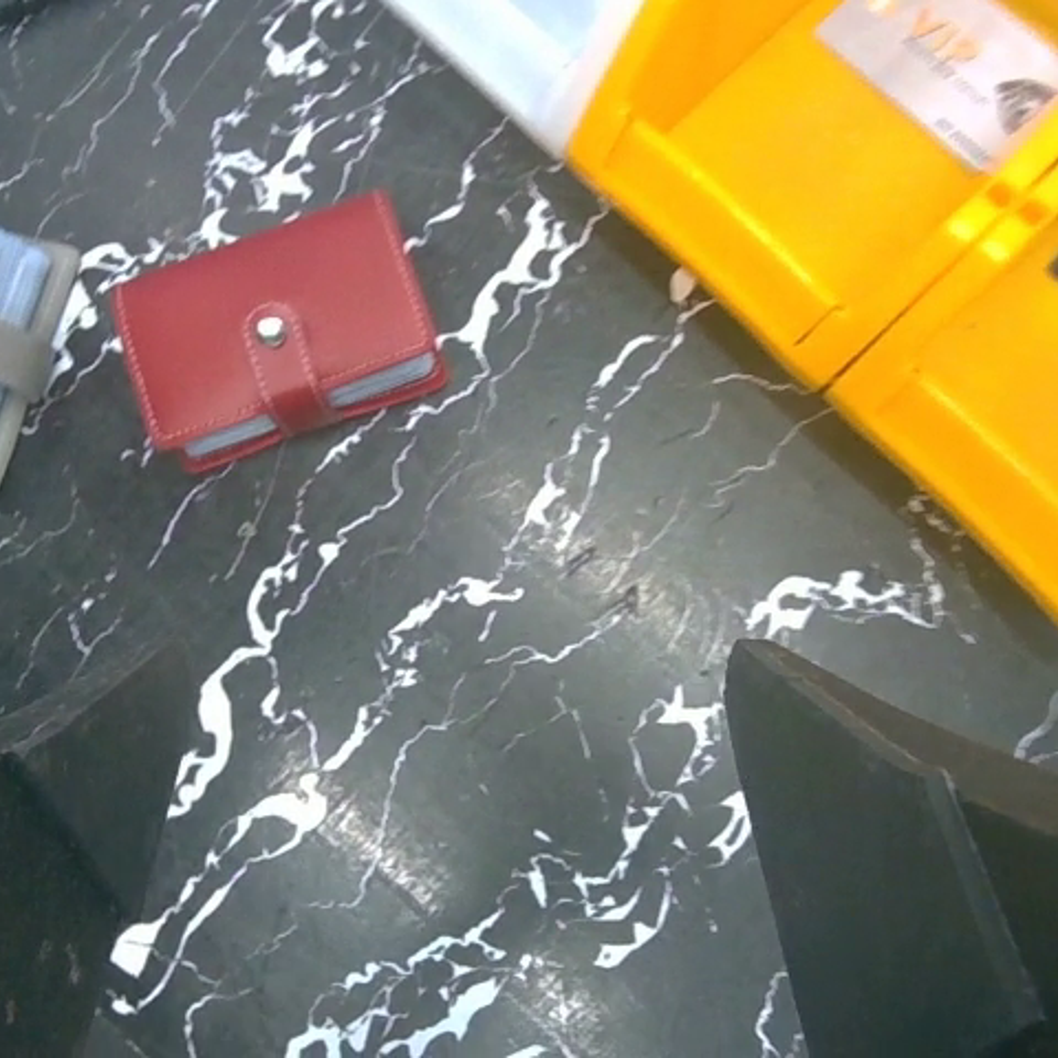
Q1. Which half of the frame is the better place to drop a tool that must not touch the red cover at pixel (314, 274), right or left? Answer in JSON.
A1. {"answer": "right"}

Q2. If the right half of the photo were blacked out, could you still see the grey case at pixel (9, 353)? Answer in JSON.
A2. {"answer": "yes"}

